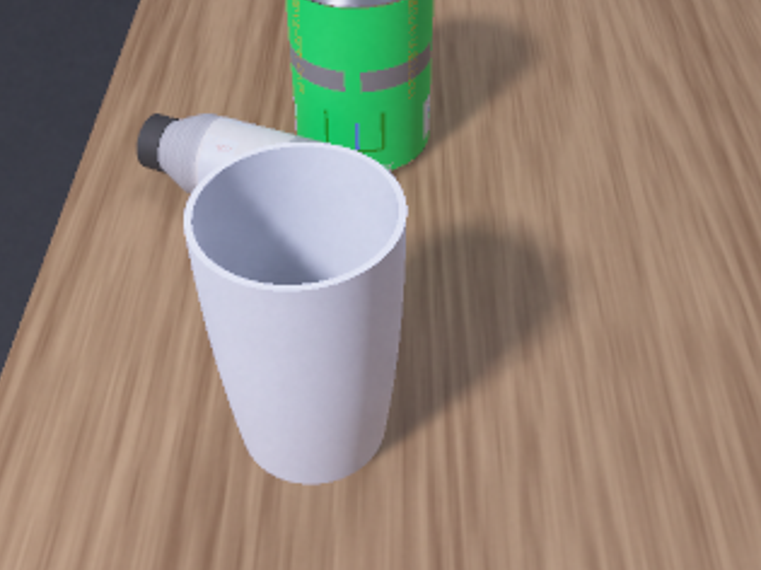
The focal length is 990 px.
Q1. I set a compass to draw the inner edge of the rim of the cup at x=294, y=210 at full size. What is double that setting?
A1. 7 centimeters

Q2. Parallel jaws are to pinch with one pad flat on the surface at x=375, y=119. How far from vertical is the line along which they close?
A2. 90 deg

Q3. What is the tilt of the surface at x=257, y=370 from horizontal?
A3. 87 deg

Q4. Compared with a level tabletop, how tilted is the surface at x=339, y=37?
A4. 90 deg

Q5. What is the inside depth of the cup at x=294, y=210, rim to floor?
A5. 12 centimeters

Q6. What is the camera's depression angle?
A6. 46 deg

